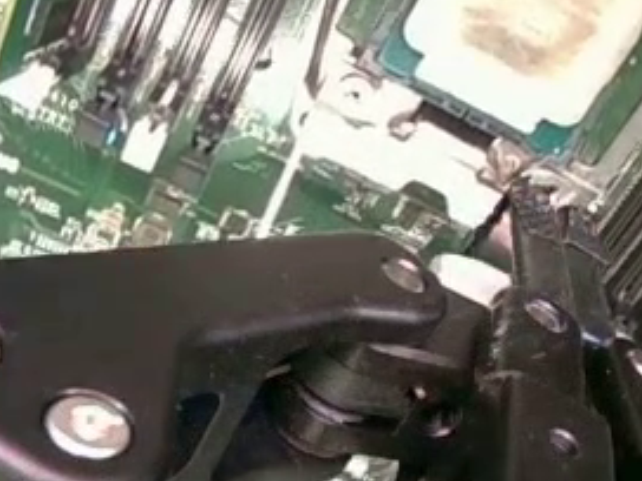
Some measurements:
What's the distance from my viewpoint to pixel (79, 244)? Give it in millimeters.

234 millimeters

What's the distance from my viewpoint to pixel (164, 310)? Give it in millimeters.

89 millimeters

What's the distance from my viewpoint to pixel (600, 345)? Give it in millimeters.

126 millimeters

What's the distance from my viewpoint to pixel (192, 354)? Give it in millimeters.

87 millimeters

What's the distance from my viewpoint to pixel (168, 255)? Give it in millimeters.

98 millimeters

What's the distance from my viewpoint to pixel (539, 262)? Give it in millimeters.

141 millimeters

